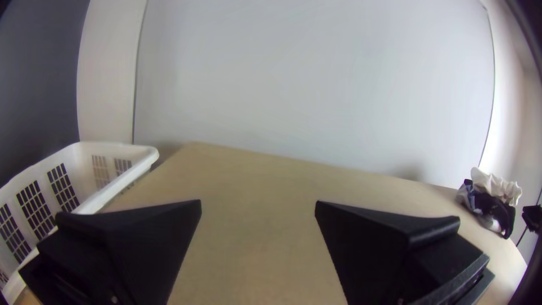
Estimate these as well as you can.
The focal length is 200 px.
- sensor-to-point (131, 48) distance (centimetres): 61.3
- viewer distance to point (180, 70) (centimetres): 62.3
- direct distance point (131, 48)–point (156, 201) (centimetres): 73.6
- lens-to-point (187, 298) distance (centimetres): 14.6
- point (245, 171) vs point (156, 201) closest: point (156, 201)
- camera range to point (364, 26) (centimetres): 48.1
